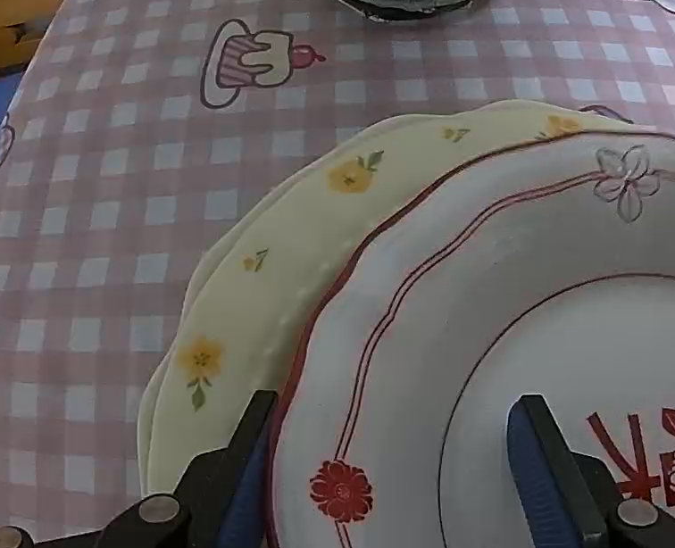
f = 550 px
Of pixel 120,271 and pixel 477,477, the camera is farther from pixel 120,271.
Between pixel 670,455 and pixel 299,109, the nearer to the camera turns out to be pixel 670,455.
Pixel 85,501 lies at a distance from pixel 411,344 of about 121 mm.
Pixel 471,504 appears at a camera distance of 115 mm.
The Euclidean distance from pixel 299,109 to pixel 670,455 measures 175 mm.
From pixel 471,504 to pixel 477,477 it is 7 mm.
